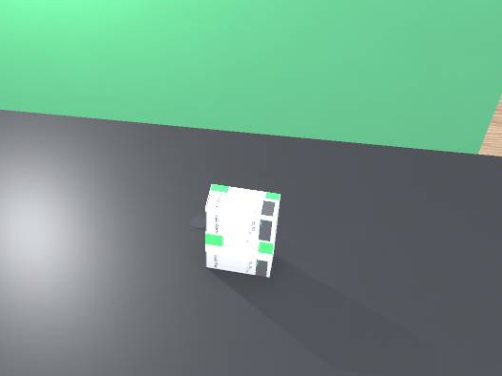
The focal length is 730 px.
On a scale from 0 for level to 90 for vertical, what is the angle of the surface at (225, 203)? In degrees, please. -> 0°.
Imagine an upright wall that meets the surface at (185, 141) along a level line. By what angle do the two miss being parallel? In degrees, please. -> 90°.
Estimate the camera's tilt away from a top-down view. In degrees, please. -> 43°.
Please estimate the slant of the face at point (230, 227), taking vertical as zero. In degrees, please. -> 0°.
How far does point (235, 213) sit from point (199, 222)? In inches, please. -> 6 inches.
